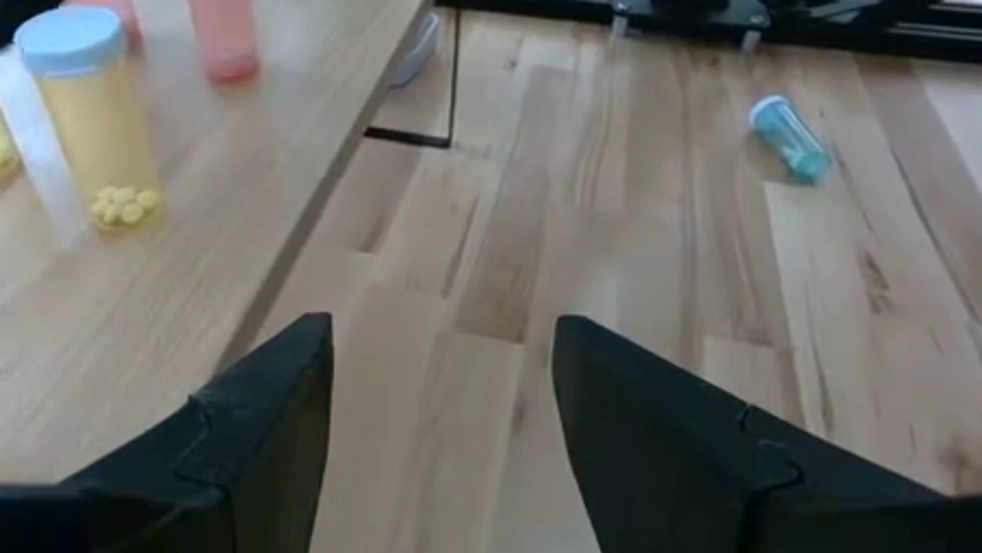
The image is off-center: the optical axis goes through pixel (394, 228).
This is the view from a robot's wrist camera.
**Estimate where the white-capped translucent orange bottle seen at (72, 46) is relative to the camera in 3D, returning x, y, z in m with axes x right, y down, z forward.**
(-0.077, -0.044, 0.169)

